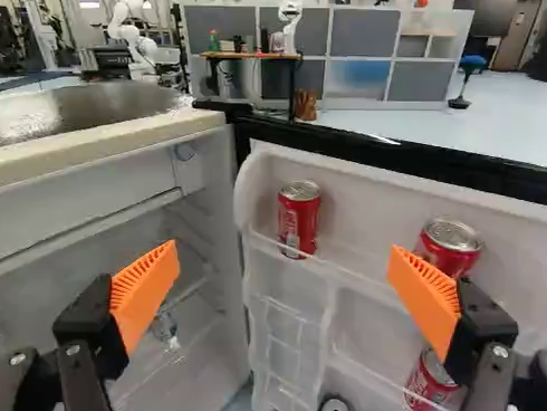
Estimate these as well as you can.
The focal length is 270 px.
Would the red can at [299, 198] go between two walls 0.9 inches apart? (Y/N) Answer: N
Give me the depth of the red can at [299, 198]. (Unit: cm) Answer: 33.7 centimeters
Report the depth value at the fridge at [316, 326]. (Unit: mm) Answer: 421 millimeters
